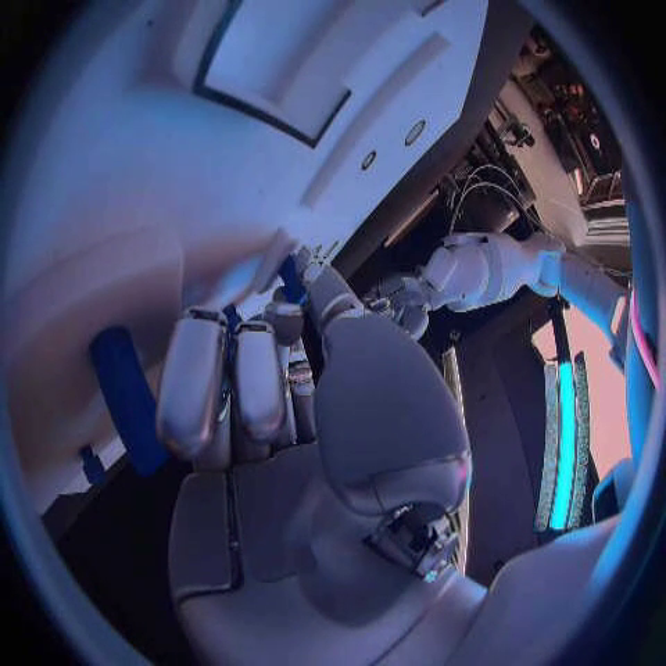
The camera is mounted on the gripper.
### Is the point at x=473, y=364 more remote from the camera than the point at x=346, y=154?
yes

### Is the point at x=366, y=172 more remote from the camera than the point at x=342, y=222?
no

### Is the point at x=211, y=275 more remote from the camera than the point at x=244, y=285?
no

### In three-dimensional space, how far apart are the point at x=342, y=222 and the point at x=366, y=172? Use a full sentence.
The segment joining the point at x=342, y=222 and the point at x=366, y=172 has a length of 55 millimeters.

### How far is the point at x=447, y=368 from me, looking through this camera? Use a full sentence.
The z-distance from the camera to the point at x=447, y=368 is 2323 millimeters.

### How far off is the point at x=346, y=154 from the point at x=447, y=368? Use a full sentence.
The distance from the point at x=447, y=368 to the point at x=346, y=154 is 2848 millimeters.

